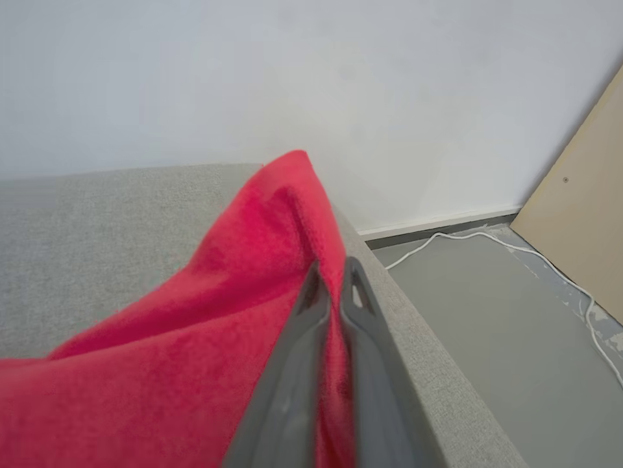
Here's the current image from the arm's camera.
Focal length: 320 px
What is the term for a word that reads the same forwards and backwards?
Such a word is called a palindrome.

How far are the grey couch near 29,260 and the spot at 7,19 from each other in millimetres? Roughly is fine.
278 millimetres

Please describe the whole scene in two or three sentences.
A dark grey gripper at the bottom of the view pinches a bright red cloth over a surface covered in grey, textured material. Behind it is a plain, pale wall. To the right, a white cable runs across a grey floor near a light tan panel.

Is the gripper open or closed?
Closed on the red fabric.

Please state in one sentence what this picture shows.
The picture shows a gripper holding a piece of red fabric above a grey, textured surface beside a pale wall.

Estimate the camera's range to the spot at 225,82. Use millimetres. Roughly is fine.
424 millimetres

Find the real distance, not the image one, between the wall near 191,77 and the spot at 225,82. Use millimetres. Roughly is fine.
41 millimetres

